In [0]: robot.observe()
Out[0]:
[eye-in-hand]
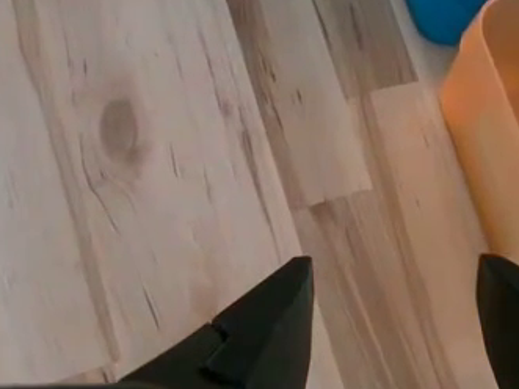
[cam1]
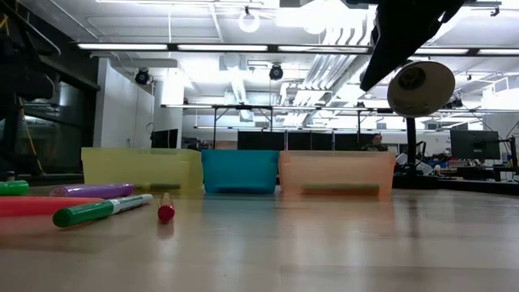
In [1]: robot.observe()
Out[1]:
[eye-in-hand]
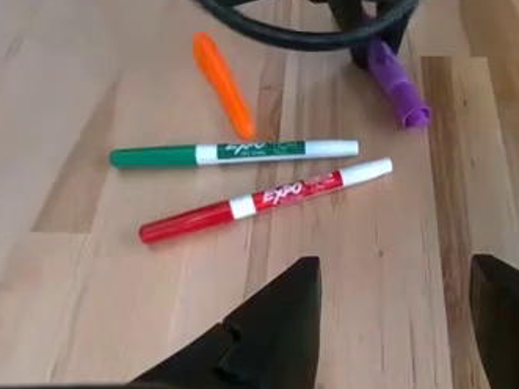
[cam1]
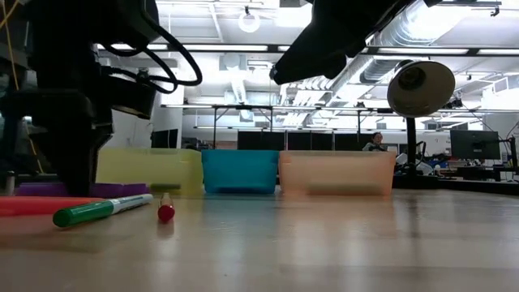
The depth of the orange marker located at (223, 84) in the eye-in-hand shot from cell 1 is 0.32 m.
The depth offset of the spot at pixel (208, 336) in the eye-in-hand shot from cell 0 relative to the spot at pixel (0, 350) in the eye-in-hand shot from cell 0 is -0.16 m.
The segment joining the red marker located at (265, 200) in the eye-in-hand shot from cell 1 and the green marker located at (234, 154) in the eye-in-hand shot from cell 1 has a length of 0.04 m.
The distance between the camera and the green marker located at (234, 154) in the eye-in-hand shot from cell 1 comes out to 0.29 m.
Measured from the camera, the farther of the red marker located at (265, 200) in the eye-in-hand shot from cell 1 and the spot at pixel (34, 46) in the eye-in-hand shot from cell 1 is the spot at pixel (34, 46) in the eye-in-hand shot from cell 1.
